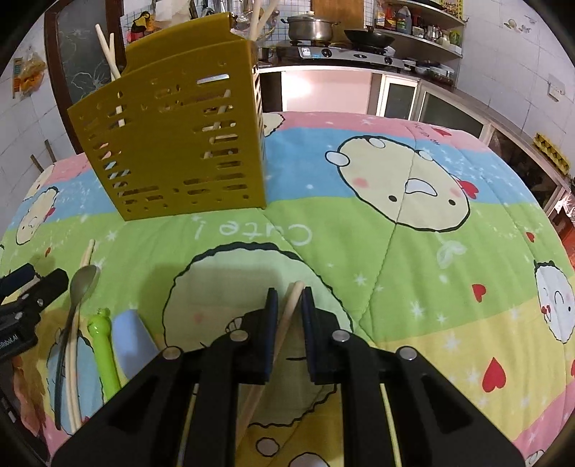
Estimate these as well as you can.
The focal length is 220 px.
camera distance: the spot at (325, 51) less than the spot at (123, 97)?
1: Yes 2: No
2
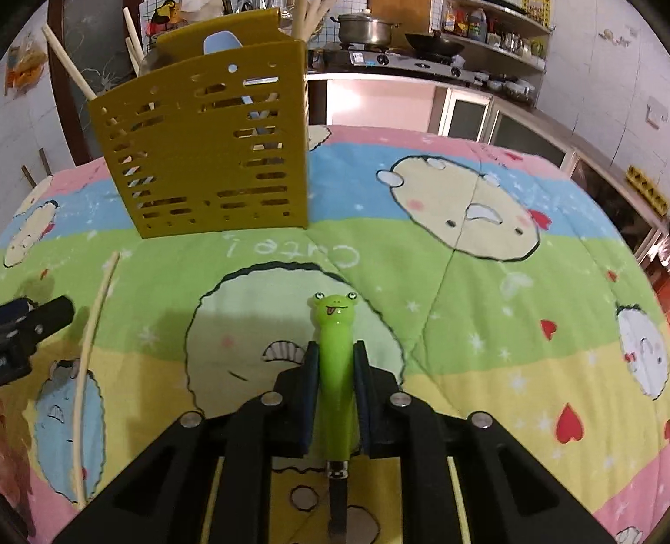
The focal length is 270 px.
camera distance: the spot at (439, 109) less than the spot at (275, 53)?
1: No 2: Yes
1
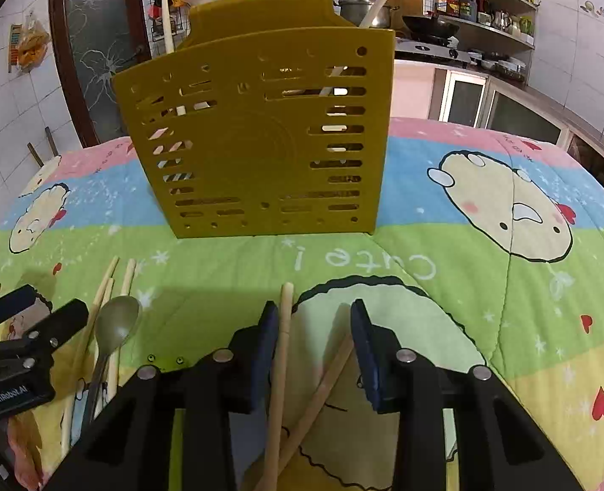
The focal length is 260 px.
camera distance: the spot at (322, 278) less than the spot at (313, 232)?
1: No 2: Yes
2
